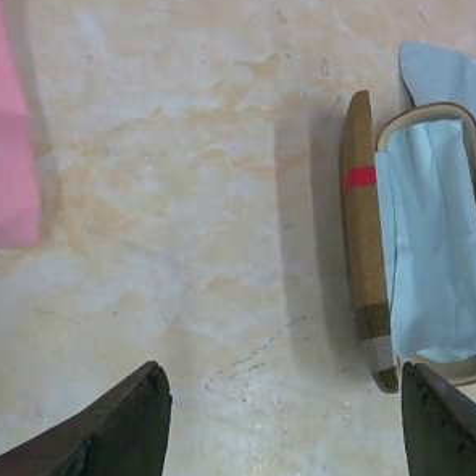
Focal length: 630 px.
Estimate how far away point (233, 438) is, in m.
0.32
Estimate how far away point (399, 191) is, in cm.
36.9
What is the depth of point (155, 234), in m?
0.32
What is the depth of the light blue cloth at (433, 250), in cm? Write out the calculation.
True size: about 13.3 cm
Endpoints: (416, 127), (449, 362)
Apparent size = sqrt((449 - 416)^2 + (362 - 127)^2) = 237 px
Depth = focal length * true size / apparent size = 630 * 13.3 / 237 = 35.4 cm
